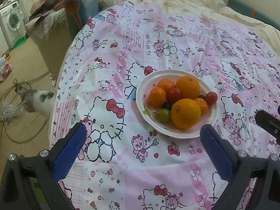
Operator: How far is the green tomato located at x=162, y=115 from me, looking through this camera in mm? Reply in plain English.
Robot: Roughly 271 millimeters from the viewpoint.
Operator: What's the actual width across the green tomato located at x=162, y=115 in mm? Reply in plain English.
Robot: The green tomato located at x=162, y=115: about 32 millimeters.
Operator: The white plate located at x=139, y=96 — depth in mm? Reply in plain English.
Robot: About 297 millimeters.
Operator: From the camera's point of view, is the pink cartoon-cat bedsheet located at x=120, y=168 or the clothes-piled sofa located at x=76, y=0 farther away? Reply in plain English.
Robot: The clothes-piled sofa is deeper.
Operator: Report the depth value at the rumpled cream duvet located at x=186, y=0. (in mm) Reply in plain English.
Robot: 1069 millimeters, roughly.
